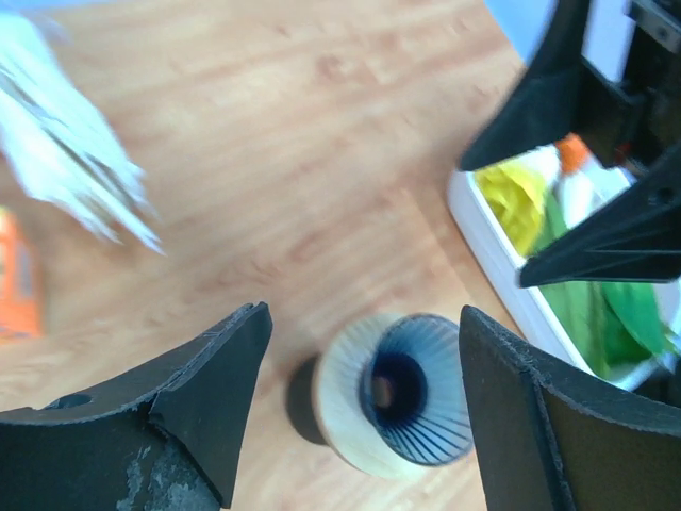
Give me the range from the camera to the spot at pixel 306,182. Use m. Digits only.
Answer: 0.535
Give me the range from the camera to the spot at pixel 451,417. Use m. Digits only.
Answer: 0.325
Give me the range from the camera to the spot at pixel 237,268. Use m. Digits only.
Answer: 0.474
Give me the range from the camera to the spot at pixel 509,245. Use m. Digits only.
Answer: 0.515
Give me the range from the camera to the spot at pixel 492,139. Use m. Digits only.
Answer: 0.282
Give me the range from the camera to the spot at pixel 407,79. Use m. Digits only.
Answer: 0.649
